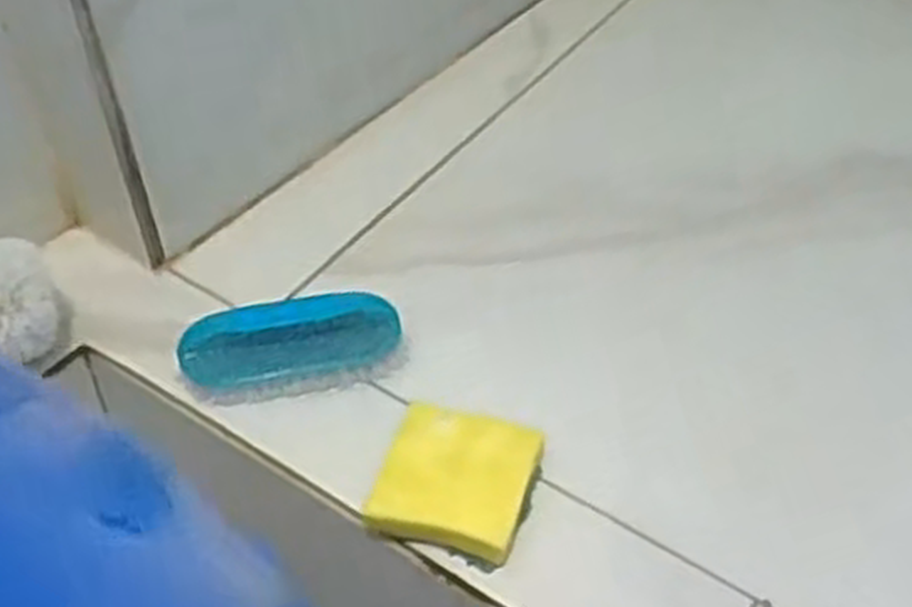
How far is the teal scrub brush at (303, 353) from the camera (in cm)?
62.7
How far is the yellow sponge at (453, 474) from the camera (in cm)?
57.4
